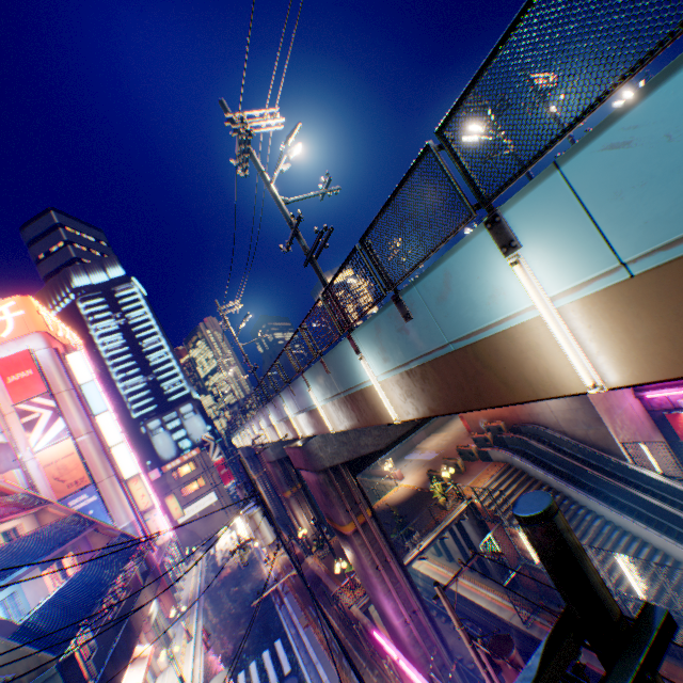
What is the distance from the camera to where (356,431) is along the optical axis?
1631 cm

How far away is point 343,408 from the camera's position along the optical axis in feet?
37.4

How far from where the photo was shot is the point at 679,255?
3.08m

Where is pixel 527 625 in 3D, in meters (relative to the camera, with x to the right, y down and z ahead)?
(10.33, 15.77, 18.94)

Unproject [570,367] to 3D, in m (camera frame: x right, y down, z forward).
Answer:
(2.92, 0.33, 4.36)

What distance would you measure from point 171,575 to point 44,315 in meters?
28.7

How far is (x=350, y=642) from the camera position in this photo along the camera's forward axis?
16016mm

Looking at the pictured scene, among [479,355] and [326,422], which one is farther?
[326,422]

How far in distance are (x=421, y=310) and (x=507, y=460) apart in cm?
2216

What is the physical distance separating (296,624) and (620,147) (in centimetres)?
2490

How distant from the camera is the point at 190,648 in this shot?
23.4 m

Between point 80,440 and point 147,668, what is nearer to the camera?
point 147,668

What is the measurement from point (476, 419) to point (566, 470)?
30.4 feet

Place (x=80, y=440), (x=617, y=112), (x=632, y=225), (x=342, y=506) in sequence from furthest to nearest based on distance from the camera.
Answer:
1. (x=80, y=440)
2. (x=342, y=506)
3. (x=632, y=225)
4. (x=617, y=112)

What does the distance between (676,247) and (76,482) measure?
128 ft

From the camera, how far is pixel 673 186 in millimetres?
2904

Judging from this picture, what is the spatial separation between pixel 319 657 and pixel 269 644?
5153 mm

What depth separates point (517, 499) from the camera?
1758mm

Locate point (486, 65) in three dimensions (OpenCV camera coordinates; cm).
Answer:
(152, -289, 358)

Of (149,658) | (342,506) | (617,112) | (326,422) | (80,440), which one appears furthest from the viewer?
(80,440)

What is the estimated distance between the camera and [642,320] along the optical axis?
352cm

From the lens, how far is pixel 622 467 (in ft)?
70.0
